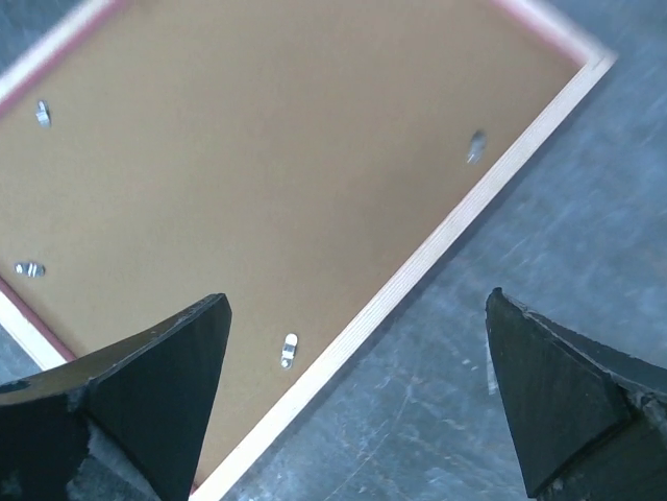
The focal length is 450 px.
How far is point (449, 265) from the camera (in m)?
0.327
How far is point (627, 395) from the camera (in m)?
0.071
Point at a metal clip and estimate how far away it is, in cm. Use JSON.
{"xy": [291, 339], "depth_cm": 31.6}
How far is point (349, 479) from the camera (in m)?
0.305
